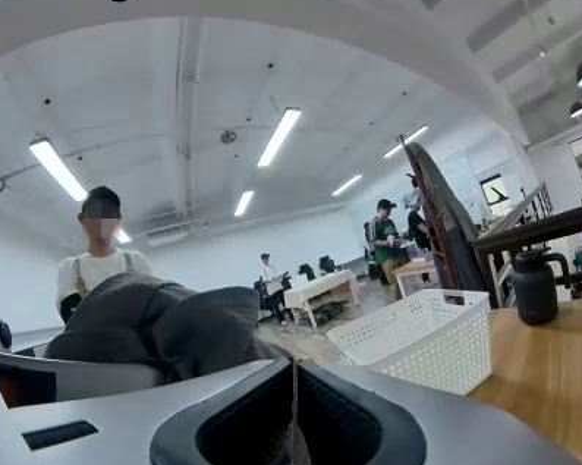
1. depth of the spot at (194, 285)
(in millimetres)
5046 mm
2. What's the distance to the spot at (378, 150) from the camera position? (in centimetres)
555.6 cm
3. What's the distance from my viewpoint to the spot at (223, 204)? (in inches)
216.6 in
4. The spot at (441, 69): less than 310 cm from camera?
yes
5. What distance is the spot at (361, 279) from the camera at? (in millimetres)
5896 mm
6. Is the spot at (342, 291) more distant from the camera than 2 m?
yes
